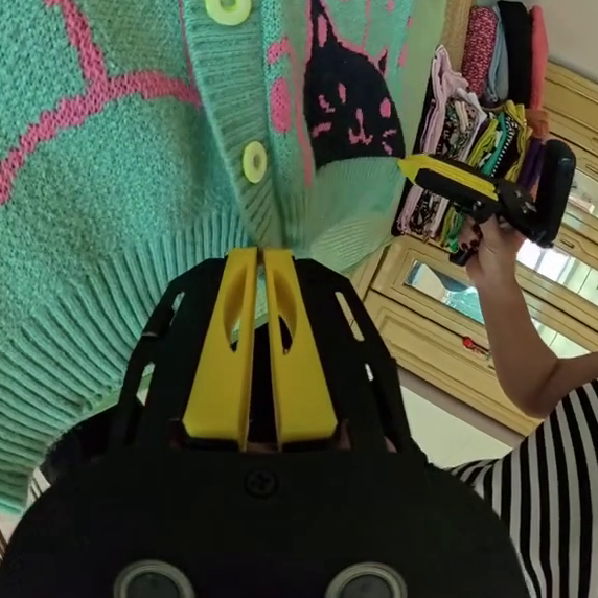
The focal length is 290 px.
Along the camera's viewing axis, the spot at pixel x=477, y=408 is 170.4 cm out.
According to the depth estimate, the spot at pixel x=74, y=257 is 10.2 cm from the camera.
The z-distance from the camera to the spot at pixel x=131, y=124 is 9.0 cm.
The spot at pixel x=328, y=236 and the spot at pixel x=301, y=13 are 23.3 cm apart.
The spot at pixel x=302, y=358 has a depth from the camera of 8.2 cm.
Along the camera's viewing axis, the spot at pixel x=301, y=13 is 13.0 cm out.
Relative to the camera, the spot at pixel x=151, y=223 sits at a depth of 12.6 cm.
